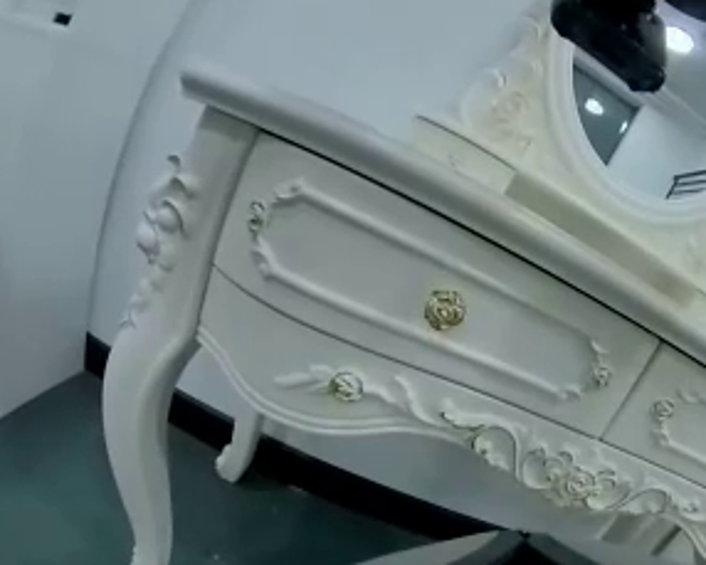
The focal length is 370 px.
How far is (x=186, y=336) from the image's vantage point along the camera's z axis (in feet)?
1.227

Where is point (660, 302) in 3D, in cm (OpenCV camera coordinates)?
(24.2, 0.7, 23.2)

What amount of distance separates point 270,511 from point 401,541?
1.032 feet

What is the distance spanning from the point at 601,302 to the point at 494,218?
11.9 centimetres

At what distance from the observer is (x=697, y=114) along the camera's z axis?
0.510 meters

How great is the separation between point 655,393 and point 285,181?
37.2 cm

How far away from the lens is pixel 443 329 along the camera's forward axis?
10.79 inches

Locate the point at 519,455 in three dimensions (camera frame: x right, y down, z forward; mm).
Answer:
(144, 161, 297)

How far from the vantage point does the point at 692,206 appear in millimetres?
511

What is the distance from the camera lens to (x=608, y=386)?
0.270 m

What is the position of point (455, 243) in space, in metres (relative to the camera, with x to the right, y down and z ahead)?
(0.073, -0.031, 0.275)

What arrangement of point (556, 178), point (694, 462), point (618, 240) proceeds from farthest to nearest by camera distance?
point (556, 178), point (618, 240), point (694, 462)

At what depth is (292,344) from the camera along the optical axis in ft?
1.048

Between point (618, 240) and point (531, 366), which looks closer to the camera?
point (531, 366)

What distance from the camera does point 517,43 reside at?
589 millimetres

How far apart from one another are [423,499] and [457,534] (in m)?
0.139

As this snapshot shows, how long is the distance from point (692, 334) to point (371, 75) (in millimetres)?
673

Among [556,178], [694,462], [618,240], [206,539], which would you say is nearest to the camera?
[694,462]

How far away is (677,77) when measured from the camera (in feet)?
1.695

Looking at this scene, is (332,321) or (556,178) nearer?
(332,321)

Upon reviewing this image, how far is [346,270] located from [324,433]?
0.147m

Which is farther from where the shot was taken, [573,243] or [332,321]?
[332,321]

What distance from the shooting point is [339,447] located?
843mm
